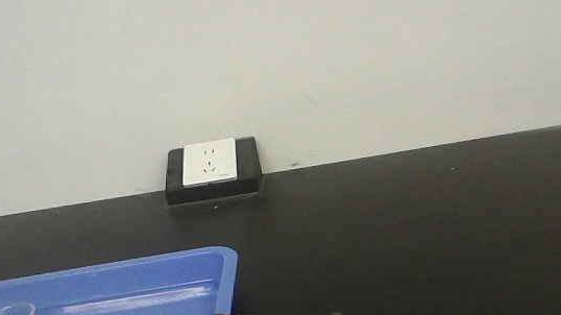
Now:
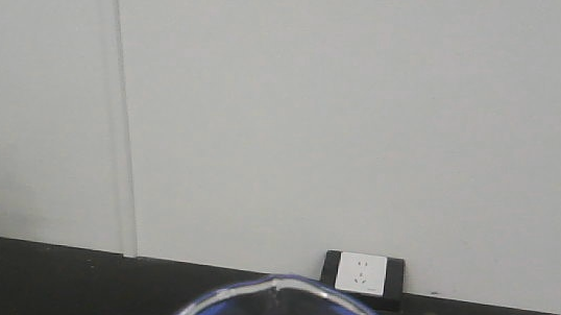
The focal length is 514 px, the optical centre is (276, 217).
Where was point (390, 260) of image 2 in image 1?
[238, 140]
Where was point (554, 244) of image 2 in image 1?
[397, 74]
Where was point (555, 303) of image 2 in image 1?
[414, 137]
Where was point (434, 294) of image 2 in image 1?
[294, 166]
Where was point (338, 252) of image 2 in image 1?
[180, 149]
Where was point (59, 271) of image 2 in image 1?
out of view
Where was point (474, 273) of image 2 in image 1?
[329, 130]
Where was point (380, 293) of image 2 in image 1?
[234, 176]
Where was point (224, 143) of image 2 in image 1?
[5, 51]
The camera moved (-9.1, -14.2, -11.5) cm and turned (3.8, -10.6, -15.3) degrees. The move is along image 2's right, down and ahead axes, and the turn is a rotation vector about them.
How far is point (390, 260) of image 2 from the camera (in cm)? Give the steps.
Match in image 1: (238, 140)
Lens distortion: small
With the camera's turn undone = (238, 140) rotated by (-3.8, 10.6, 15.3) degrees = (349, 179)
Disparity in y = 179 − 260 = -81 px
Pixels from centre = 179 − 217 = -38 px
Depth = (focal length × move down − pixels from centre × move ahead) ÷ disparity = (514 × (-14.2) − (-38) × (-11.5)) ÷ (-81) = (-7298.8 − 437) ÷ (-81) = -7735.8 ÷ (-81) = 95.5 cm
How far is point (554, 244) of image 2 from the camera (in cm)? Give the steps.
Match in image 1: (397, 74)
Lens distortion: small
With the camera's turn undone = (397, 74) rotated by (-3.8, 10.6, 15.3) degrees = (531, 153)
Disparity in y = 153 − 244 = -91 px
Pixels from centre = 153 − 217 = -64 px
Depth = (focal length × move down − pixels from centre × move ahead) ÷ disparity = (514 × (-14.2) − (-64) × (-11.5)) ÷ (-91) = (-7298.8 − 736) ÷ (-91) = -8034.8 ÷ (-91) = 88.3 cm
